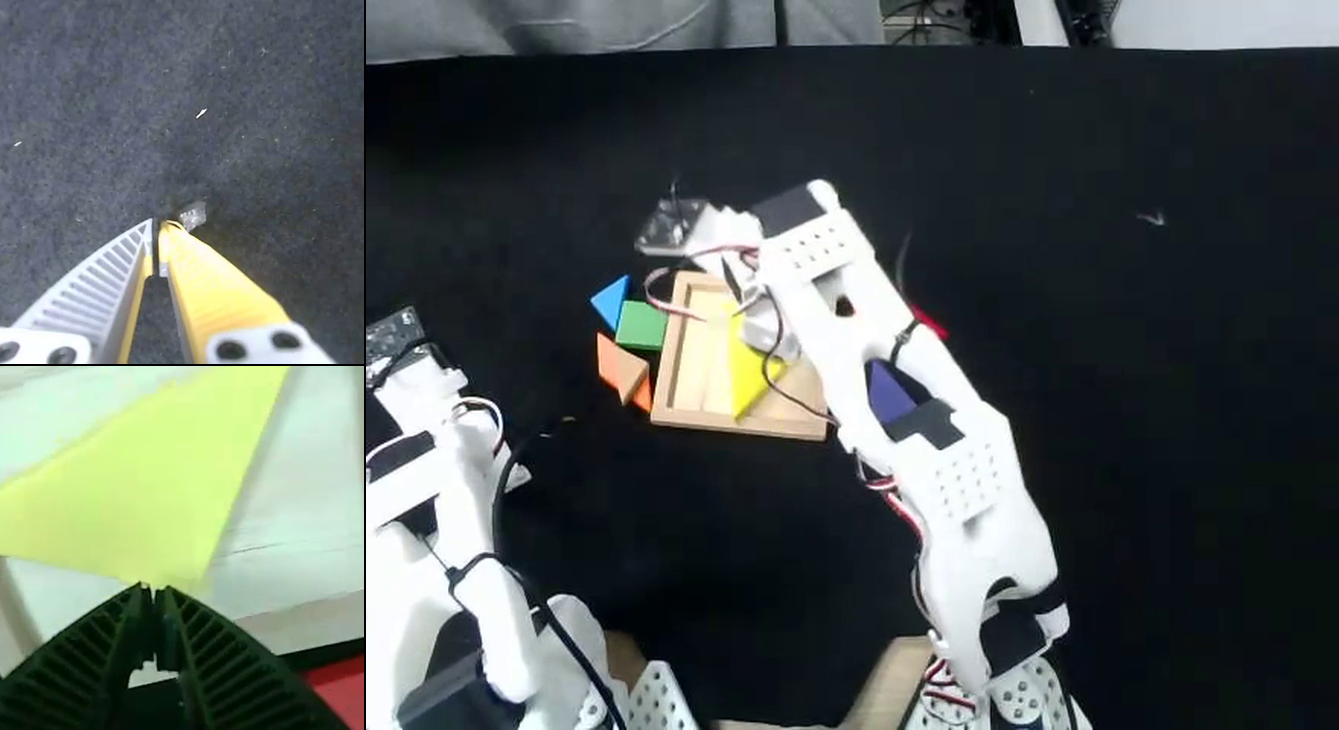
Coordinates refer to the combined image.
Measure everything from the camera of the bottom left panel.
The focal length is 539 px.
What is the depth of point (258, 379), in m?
0.123
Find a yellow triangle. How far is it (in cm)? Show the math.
Pixel: (130, 481)
Opposite edges: (108, 421), (200, 579)
Apparent span = sqrt((200 - 108)^2 + (579 - 421)^2) = 183 px
True span: about 4.8 cm
Depth = focal length * true span / apparent span = 539 * 4.8 / 183 = 14.1 cm
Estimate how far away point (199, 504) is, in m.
0.137
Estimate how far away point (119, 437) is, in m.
0.129
